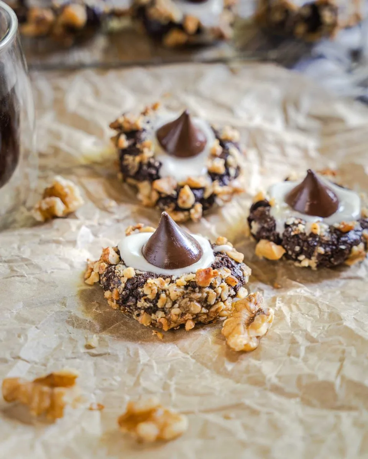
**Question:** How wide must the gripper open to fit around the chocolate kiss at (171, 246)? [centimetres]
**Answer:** 2.0

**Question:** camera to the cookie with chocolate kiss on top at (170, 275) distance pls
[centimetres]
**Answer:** 28.5

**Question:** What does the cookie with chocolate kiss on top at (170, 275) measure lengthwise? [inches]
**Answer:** 2.3

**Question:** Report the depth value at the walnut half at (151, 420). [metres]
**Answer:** 0.251

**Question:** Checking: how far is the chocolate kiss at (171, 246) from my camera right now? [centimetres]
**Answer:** 28.5

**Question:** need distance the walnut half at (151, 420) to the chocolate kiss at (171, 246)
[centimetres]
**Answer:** 6.6

